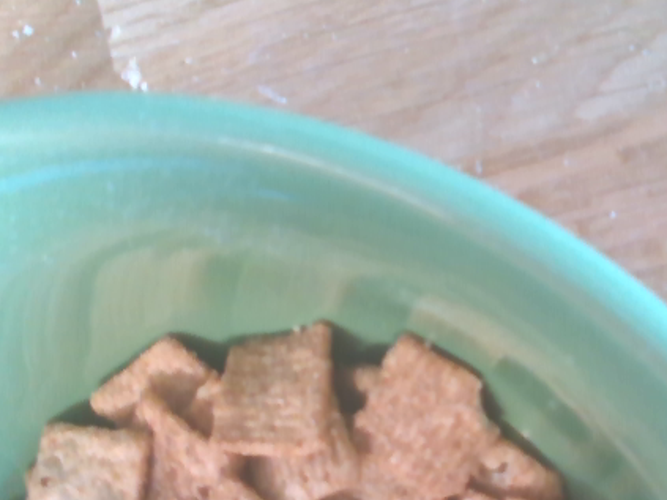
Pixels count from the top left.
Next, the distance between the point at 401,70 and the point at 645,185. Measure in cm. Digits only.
4.6
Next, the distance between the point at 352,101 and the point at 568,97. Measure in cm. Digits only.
3.7
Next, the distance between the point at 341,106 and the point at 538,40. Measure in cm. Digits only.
3.5
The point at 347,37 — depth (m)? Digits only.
0.168
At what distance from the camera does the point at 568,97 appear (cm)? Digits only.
16.0
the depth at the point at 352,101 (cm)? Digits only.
16.8
